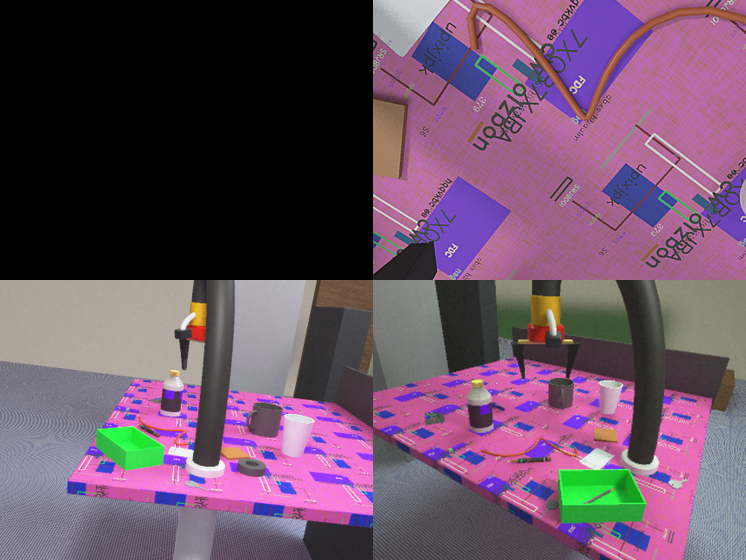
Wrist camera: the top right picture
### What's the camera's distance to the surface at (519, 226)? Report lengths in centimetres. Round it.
It's roughly 31 cm from the lens.

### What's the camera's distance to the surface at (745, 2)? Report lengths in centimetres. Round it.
It's roughly 25 cm from the lens.

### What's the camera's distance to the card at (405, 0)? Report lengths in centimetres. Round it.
It's roughly 25 cm from the lens.

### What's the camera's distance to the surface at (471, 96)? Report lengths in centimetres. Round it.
It's roughly 27 cm from the lens.

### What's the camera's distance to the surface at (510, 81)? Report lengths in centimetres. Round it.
It's roughly 27 cm from the lens.

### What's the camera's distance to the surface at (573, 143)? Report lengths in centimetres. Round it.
It's roughly 28 cm from the lens.

